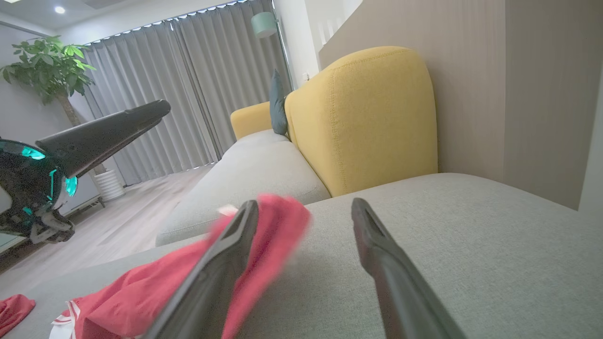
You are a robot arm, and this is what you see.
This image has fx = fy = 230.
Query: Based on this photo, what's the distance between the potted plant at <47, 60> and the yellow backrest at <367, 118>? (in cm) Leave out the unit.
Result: 365
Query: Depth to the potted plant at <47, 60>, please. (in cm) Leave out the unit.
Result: 237
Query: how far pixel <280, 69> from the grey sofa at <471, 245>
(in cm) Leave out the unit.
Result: 373
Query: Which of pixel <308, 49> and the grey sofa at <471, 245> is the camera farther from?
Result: pixel <308, 49>
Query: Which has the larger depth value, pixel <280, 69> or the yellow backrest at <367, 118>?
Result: pixel <280, 69>
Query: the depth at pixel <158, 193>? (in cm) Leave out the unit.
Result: 268
